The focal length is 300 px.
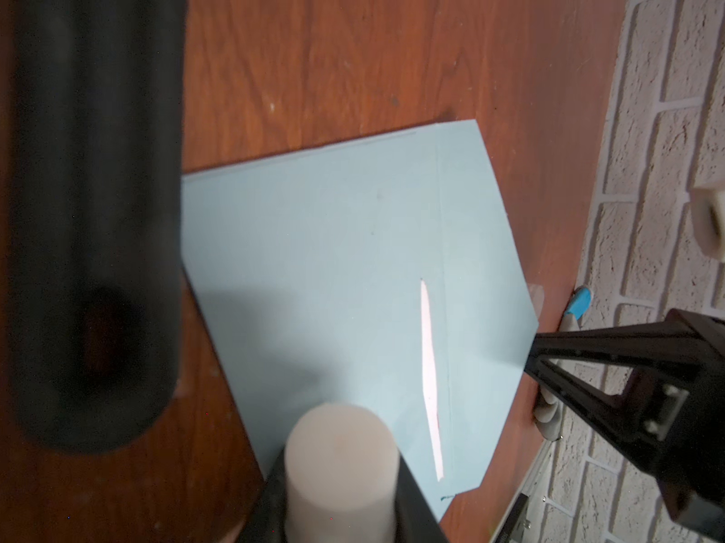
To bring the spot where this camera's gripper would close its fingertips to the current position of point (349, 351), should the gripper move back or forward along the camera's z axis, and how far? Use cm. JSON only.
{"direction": "forward", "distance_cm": 1.7}

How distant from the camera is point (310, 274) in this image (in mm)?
92

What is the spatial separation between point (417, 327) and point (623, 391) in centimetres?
13.6

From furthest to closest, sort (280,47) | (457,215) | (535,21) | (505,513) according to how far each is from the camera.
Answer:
(505,513), (535,21), (457,215), (280,47)

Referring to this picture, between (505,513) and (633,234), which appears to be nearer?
(505,513)

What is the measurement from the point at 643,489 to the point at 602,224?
41.2 centimetres

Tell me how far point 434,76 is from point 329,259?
89mm

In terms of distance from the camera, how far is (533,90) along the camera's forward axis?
229 millimetres

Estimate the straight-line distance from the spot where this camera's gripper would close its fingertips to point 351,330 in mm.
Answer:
39

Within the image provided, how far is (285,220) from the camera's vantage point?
8.3 centimetres

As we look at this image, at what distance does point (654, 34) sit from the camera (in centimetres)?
49.2

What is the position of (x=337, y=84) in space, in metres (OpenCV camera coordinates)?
(-0.008, -0.052, 0.093)

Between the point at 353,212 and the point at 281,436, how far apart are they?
71 mm

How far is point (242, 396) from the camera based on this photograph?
0.262ft

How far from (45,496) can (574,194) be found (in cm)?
48.5

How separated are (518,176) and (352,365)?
18.9 cm

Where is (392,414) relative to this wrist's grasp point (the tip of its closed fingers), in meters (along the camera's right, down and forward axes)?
(0.020, 0.005, 0.042)

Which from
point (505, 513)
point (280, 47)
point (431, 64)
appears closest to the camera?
point (280, 47)

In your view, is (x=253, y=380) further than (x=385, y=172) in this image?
No

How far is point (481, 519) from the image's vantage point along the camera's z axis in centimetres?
28.9

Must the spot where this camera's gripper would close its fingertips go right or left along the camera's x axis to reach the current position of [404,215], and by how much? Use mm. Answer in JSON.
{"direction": "right", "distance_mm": 24}

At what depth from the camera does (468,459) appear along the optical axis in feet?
0.67

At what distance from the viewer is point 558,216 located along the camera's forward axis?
345mm

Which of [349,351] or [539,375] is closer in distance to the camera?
[349,351]

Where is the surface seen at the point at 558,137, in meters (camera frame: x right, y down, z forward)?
(0.179, -0.115, 0.300)

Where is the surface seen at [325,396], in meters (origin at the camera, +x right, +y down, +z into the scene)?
(-0.013, 0.041, 0.104)

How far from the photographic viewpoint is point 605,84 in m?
0.44
